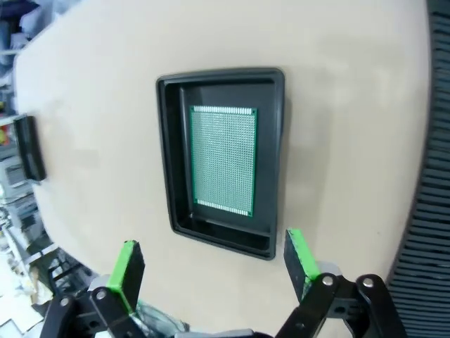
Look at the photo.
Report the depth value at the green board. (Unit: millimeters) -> 281
